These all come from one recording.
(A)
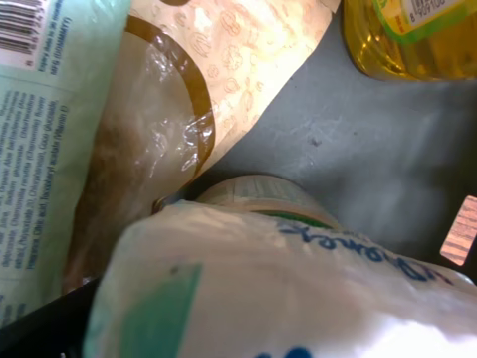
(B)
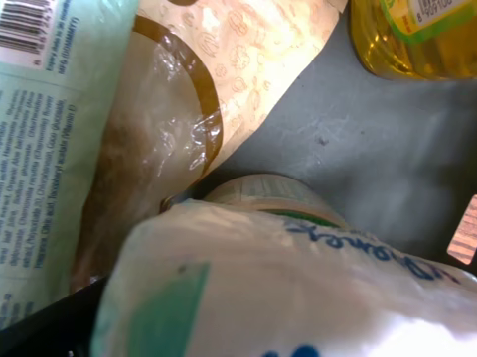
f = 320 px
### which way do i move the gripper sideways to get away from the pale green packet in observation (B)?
right

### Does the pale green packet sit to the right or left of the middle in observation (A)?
left

